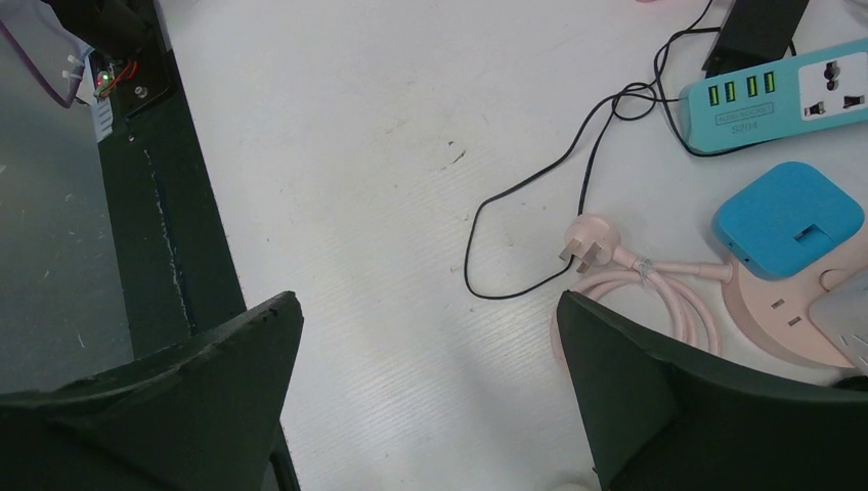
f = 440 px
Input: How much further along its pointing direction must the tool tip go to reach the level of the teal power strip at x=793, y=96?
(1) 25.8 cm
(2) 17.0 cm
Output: 2
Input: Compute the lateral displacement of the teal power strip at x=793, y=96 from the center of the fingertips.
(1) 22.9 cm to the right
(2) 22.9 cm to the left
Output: 1
